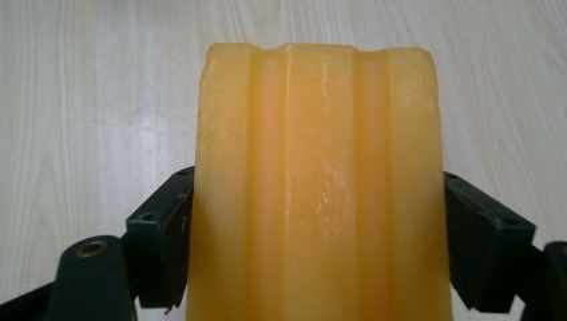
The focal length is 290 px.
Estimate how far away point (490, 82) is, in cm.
25.0
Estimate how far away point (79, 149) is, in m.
0.217
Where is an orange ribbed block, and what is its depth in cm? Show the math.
Position in the image: (320, 238)
Endpoints: (195, 182), (443, 182)
Span in the image = 443 - 195 = 248 px
Physical span ≈ 6.5 cm
Distance = focal length × physical span / span in the image = 290 × 6.5 / 248 = 7.6 cm
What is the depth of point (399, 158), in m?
0.076
